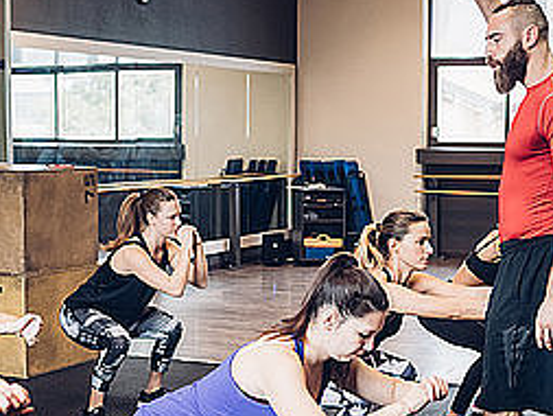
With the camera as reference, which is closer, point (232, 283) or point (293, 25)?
point (232, 283)

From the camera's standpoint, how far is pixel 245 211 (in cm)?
1224

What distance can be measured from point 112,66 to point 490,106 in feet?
13.8

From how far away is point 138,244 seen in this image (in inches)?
217

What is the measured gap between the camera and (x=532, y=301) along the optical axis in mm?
3543

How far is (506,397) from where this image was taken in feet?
11.6

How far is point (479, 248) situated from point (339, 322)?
7.69 ft

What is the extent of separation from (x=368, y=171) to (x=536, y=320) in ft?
31.7

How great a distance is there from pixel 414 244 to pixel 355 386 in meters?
1.63

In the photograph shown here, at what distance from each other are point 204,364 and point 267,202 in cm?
579

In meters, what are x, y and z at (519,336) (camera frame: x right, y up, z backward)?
(0.70, -0.37, -3.54)

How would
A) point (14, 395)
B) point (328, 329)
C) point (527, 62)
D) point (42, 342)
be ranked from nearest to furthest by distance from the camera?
point (14, 395) → point (328, 329) → point (527, 62) → point (42, 342)

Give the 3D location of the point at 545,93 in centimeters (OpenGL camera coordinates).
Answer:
(76, 33, -348)

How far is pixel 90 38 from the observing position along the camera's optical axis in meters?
10.0

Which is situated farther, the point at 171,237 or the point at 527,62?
the point at 171,237

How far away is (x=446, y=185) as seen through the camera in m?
12.6

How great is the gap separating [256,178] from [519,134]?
8819 mm

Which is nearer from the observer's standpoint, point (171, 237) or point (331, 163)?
point (171, 237)

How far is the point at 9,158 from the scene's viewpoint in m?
8.14

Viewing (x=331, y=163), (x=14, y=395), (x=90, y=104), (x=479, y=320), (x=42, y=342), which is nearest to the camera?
(x=14, y=395)

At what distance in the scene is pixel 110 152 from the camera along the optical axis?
10.8 meters

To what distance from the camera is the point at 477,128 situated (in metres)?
12.8

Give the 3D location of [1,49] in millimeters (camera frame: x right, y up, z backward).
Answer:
(-1831, 1051, -8328)
